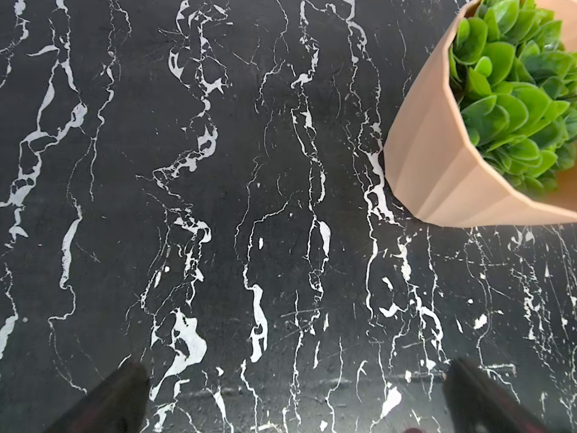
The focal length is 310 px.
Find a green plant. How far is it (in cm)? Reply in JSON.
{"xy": [517, 75], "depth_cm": 16.1}
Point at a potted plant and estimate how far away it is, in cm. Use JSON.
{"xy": [452, 179], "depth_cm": 17.6}
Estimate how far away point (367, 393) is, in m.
0.23
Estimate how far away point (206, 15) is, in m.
0.28
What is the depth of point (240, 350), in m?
0.23
